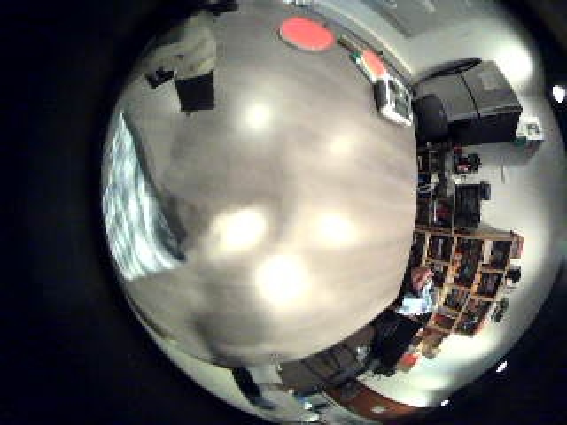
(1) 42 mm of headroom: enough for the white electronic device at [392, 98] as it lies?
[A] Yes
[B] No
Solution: B
